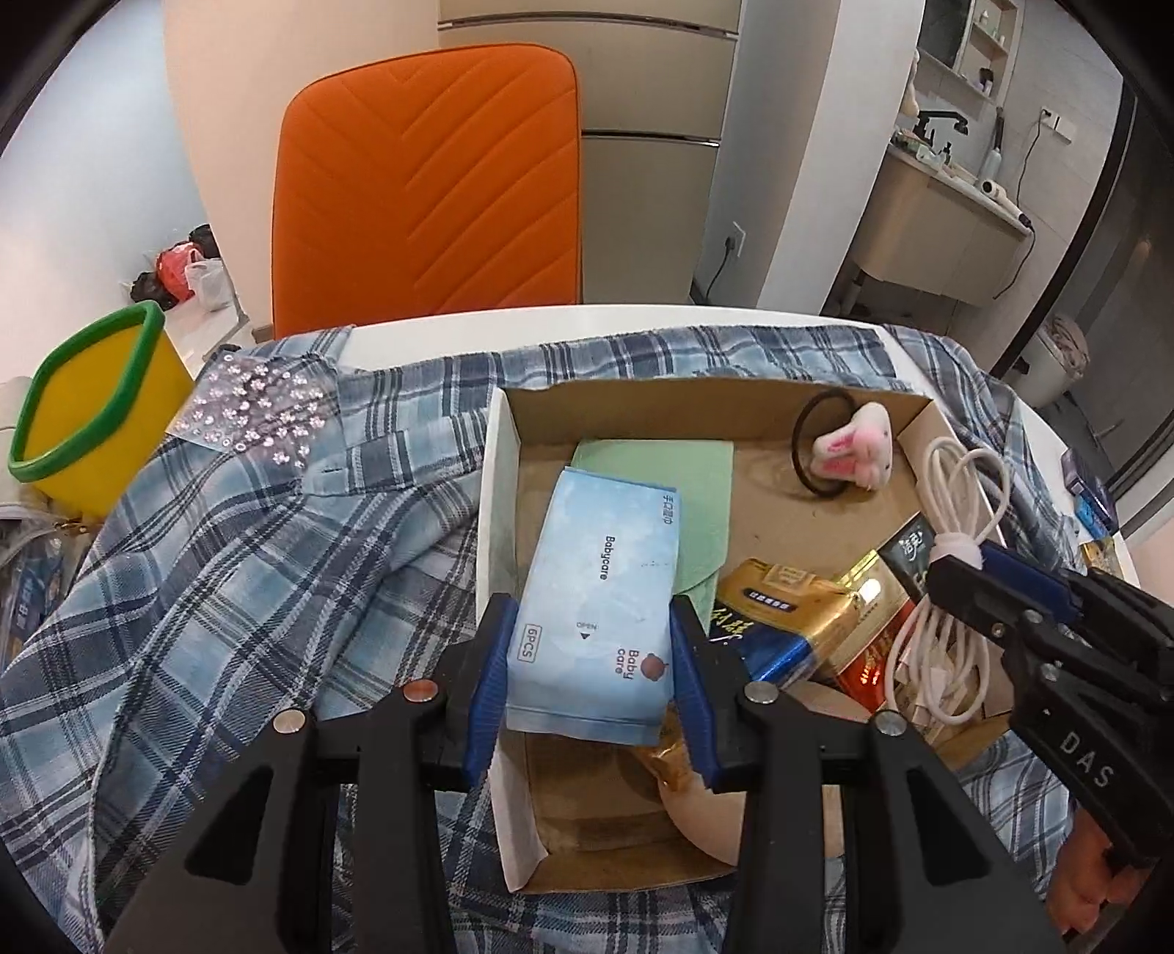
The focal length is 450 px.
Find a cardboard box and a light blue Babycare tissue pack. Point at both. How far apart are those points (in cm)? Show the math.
Cardboard box: pixel (580, 820), depth ≈ 12.9 cm
Light blue Babycare tissue pack: pixel (588, 647), depth ≈ 10.5 cm
Offset in the image plane ≈ 7.9 cm
Depth offset = 12.9 - 10.5 = 2.4 cm
Total distance = √(offset in the image plane² + depth offset²) = √(7.9² + 2.4²) = 8.3 cm
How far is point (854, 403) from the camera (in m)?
0.199
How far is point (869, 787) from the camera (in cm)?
5.4
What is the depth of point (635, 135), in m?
0.636
